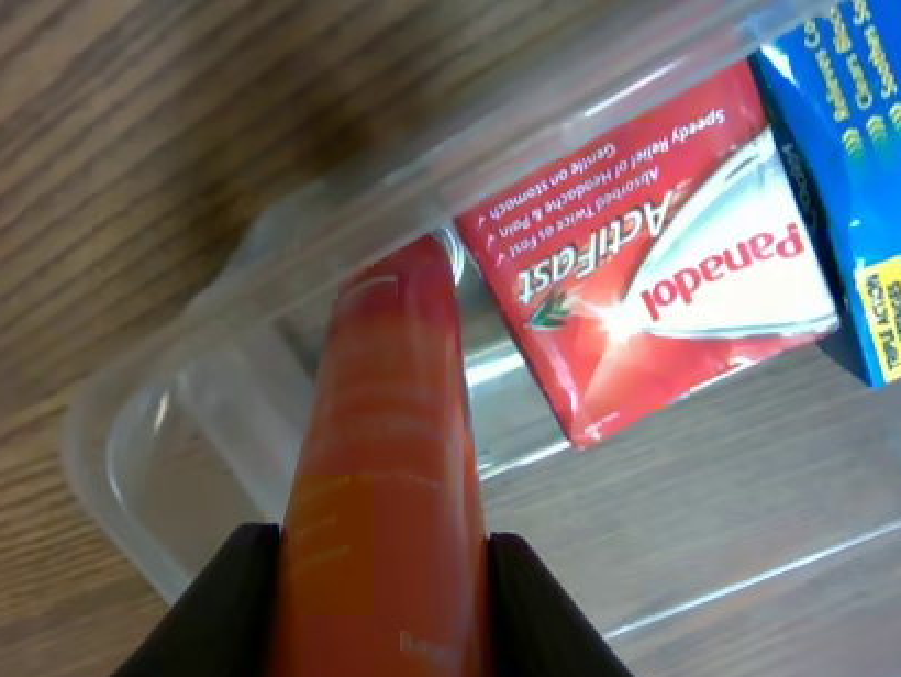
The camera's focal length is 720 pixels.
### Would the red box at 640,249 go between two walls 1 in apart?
No

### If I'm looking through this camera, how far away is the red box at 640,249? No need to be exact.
16 cm

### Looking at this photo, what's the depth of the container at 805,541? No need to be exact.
25 cm

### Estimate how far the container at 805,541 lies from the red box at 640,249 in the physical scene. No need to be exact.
15 cm

